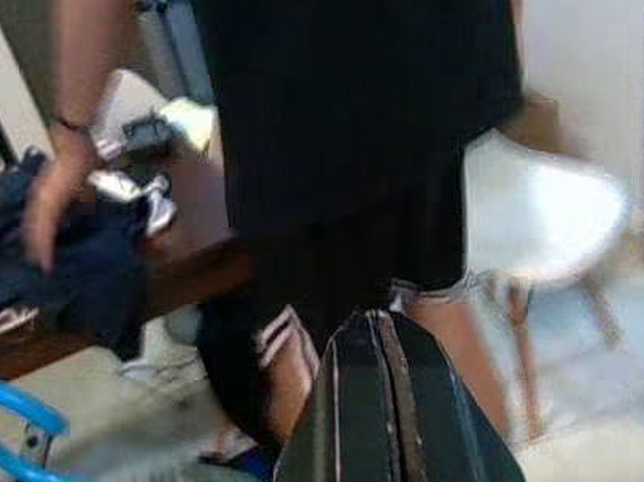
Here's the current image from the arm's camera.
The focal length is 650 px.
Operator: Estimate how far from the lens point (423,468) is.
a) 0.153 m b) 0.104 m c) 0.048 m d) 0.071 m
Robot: d
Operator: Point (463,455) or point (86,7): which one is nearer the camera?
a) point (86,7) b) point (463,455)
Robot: b
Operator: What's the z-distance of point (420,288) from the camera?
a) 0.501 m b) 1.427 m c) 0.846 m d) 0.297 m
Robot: c
